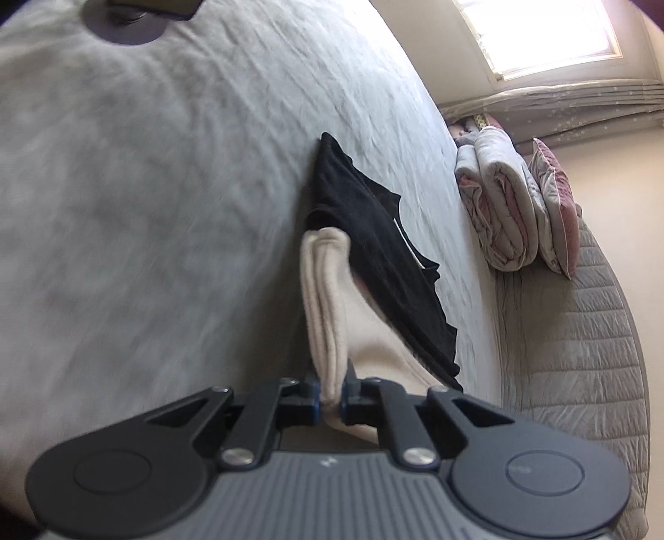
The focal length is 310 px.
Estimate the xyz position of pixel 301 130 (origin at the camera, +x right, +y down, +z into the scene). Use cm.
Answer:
(-2.7, -16.2, 28.1)

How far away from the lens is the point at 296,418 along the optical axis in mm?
96

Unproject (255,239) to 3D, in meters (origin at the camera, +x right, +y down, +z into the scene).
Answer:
(-0.051, -0.036, 0.209)

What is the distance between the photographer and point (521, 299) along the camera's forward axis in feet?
3.694

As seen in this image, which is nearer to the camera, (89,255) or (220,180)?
(89,255)

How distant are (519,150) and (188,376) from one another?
2717 millimetres

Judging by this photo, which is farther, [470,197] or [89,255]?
[470,197]

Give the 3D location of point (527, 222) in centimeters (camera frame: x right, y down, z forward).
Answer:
(78.5, -27.1, 101.9)

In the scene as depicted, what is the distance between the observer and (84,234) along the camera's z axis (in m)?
0.114

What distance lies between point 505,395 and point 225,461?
3.517ft

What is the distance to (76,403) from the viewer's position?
0.097 m

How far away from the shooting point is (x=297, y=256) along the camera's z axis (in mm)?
243

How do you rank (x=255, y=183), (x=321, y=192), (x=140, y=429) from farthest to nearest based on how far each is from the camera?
1. (x=321, y=192)
2. (x=255, y=183)
3. (x=140, y=429)

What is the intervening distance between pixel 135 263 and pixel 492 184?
3.802 feet

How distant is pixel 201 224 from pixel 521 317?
1.250 meters

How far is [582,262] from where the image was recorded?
110.5 centimetres

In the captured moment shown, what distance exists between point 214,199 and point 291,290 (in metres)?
0.089

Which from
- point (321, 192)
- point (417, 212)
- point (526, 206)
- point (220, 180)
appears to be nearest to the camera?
point (220, 180)

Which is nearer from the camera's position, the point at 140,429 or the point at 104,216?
the point at 140,429

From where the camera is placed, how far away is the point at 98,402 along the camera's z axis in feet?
0.348

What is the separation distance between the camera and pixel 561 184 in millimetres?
983

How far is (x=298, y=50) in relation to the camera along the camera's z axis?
12.37 inches

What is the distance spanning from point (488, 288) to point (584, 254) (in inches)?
27.39
